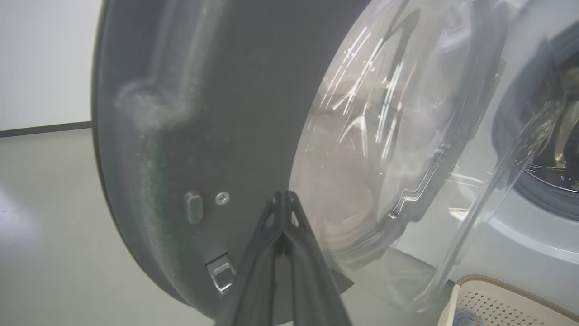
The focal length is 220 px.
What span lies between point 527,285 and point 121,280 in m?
0.898

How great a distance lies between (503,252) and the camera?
0.434 m

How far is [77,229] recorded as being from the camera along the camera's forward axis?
65.4 cm

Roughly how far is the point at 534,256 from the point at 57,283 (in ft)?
3.454

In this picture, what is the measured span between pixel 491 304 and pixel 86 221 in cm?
108.0

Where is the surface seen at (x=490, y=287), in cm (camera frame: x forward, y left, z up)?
(44.2, -41.3, -26.7)

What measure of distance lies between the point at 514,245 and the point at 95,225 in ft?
3.444

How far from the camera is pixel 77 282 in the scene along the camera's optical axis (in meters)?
0.534

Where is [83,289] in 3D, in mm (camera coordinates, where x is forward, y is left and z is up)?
(526, 500, -322)

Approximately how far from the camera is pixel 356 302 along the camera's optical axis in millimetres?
507

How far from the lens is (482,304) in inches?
18.02

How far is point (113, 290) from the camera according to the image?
52.6 cm

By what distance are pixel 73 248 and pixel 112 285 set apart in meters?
0.194

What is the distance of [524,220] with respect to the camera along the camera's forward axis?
0.395m

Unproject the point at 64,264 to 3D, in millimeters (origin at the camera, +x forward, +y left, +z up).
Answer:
(567, 593, -282)

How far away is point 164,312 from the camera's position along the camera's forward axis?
0.489 m

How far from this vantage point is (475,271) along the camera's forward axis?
0.460 metres
